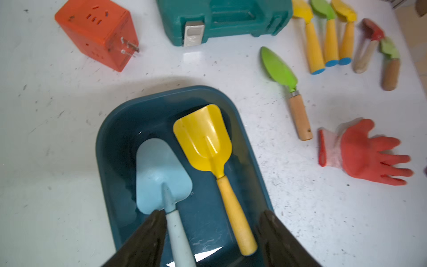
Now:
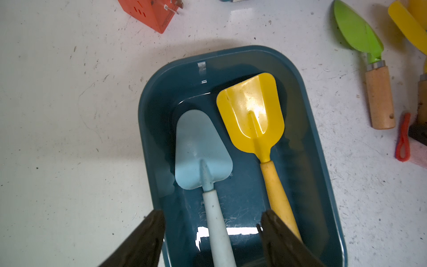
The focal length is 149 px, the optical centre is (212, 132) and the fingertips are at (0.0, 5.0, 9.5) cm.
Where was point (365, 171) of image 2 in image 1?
[299, 174]
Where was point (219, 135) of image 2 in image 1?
[177, 158]
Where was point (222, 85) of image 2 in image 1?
[178, 115]
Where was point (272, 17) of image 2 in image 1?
[217, 58]
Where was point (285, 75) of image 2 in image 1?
[226, 106]
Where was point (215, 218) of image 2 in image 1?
[177, 236]
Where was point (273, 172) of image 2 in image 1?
[227, 186]
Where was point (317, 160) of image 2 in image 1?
[255, 172]
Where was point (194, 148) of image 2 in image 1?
[155, 173]
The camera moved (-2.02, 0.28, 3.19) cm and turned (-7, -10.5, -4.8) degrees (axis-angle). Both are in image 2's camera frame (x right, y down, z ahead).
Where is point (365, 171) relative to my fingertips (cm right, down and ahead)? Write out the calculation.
Same point in image 1: (299, 174)
Lens distortion: small
With the camera's turn undone = (299, 174) rotated by (7, 10.5, 4.8) degrees = (333, 168)
Shift in x = 333 - 365 = -32 px
Pixels from centre = 333 - 212 = 121 px
Depth = (focal length * move right - pixels from centre * move ahead) / shift = (149 * (-2.02) - 121 * 3.19) / (-32) = (-300.98 - 385.99) / (-32) = -686.97 / (-32) = 21.5 cm
Right of the camera ≈ 22.1 cm
Down from the camera ≈ 5.2 cm
From the fingertips = (right, down, depth) - fingertips = (22.1, 5.2, 21.5) - (0.0, 5.0, 9.5) = (22.1, 0.2, 12.0) cm
Would closing now pinch that exact spot? no
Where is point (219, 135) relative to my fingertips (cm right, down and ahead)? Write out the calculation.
Same point in image 1: (177, 158)
Lens distortion: small
With the camera's turn undone = (177, 158) rotated by (7, 10.5, 4.8) degrees = (204, 137)
Shift in x = 204 - 219 = -15 px
Pixels from centre = 204 - 212 = -8 px
Depth = (focal length * move right - pixels from centre * move ahead) / shift = (149 * (-2.02) - (-8) * 3.19) / (-15) = (-300.98 - (-25.52)) / (-15) = -275.46 / (-15) = 18.4 cm
Right of the camera = (x - centre x) * depth / focal length = (219 - 212) * 18.4 / 149 = 0.9 cm
Down from the camera = (y - centre y) * depth / focal length = (135 - 132) * 18.4 / 149 = 0.4 cm
From the fingertips = (right, down, depth) - fingertips = (0.9, 0.4, 18.4) - (0.0, 5.0, 9.5) = (0.9, -4.6, 8.9) cm
Would closing now pinch that exact spot? no
